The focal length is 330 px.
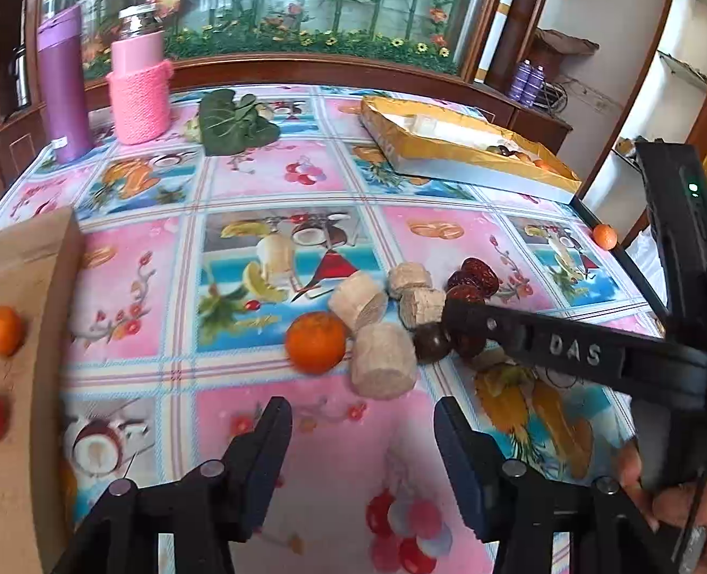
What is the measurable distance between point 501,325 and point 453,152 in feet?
0.777

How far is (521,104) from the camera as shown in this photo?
1198mm

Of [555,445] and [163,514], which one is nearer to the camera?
[163,514]

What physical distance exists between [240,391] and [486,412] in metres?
0.135

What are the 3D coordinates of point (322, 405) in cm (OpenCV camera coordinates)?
(-1.6, 5.9, 15.7)

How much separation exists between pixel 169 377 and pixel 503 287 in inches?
9.47

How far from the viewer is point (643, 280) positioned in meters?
0.310

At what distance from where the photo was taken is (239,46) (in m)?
0.936

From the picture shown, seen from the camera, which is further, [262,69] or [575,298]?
[262,69]

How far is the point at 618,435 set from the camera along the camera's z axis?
16.1cm

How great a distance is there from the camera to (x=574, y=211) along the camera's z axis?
0.400 m

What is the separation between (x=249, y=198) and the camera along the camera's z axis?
0.872 feet

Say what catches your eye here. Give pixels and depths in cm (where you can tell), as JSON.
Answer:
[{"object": "purple flask", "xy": [64, 85]}, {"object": "cardboard tray", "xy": [0, 471]}, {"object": "pink-sleeved jar", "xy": [142, 90], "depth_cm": 28.2}]

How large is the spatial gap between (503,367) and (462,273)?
2.80 inches

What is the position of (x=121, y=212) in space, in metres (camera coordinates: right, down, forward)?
(-0.204, -0.071, 0.234)

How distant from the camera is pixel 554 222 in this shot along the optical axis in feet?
1.150

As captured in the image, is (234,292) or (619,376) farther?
(234,292)

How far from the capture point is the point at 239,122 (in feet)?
1.062
